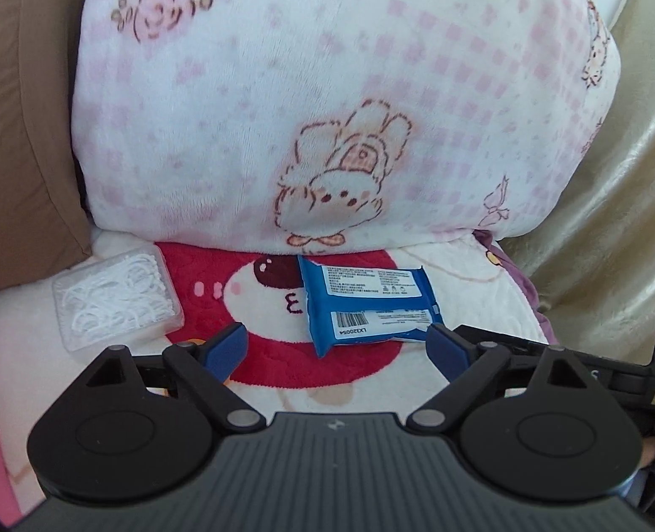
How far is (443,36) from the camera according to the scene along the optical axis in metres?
0.163

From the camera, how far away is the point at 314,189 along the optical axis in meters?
0.224

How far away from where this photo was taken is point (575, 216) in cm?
49.5

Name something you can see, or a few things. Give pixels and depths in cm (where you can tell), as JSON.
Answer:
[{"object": "pink checked pillow", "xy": [331, 120], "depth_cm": 18.6}, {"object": "blue wipes packet", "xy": [369, 305], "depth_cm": 24.6}, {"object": "brown pillow", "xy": [32, 141]}]

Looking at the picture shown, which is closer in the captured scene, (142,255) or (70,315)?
(70,315)

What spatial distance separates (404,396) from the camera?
0.230 meters

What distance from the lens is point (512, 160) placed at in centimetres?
28.7

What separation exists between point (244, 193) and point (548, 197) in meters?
0.417

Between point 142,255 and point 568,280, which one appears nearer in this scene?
point 142,255

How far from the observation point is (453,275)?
0.321 m

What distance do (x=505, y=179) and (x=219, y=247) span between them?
1.002 ft

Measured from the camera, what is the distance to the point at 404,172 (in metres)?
0.247

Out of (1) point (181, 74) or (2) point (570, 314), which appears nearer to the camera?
(1) point (181, 74)

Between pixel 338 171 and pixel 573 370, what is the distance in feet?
0.632

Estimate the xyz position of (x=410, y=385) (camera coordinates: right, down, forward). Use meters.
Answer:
(0.067, 0.098, 0.238)

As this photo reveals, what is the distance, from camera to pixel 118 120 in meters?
0.141

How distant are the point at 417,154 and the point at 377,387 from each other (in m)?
0.188

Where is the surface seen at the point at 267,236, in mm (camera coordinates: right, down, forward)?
(-48, -23, 247)
